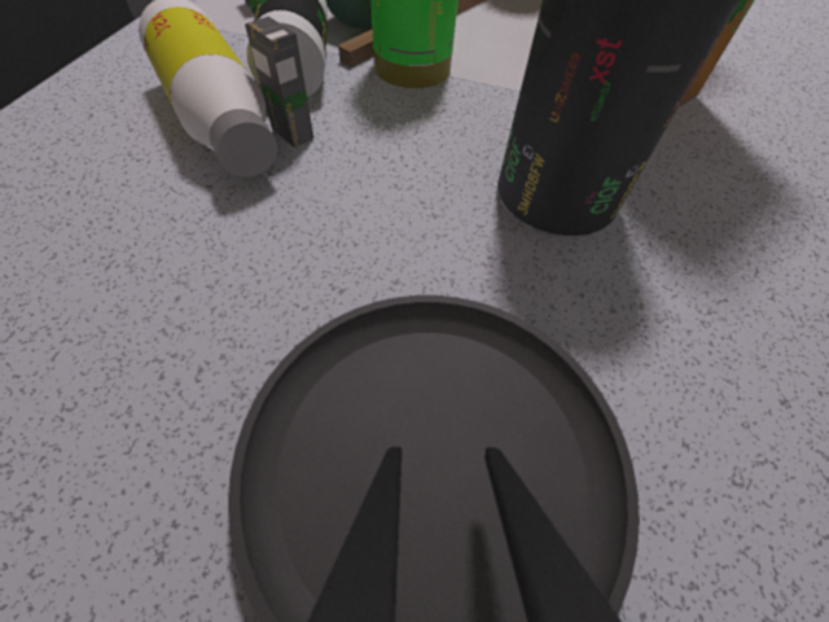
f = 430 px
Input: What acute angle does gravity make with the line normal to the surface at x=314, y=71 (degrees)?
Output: roughly 90 degrees
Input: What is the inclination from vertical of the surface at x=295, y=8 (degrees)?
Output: roughly 69 degrees
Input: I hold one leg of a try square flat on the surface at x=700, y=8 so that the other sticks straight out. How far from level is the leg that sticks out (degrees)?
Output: roughly 0 degrees
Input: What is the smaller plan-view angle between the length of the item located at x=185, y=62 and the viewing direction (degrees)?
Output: roughly 34 degrees
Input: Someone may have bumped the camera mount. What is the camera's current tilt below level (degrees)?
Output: roughly 56 degrees
